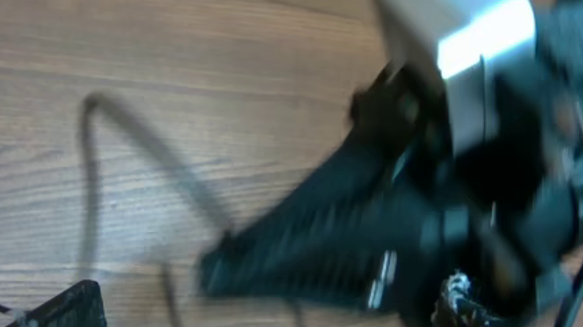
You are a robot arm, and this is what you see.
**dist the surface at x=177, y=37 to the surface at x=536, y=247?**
52.3 centimetres or so.

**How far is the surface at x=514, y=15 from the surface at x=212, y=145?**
About 46.6 centimetres.

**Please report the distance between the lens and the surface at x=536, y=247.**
The camera is 13.5 centimetres from the surface at x=536, y=247.

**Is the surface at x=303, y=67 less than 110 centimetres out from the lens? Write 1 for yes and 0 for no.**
1

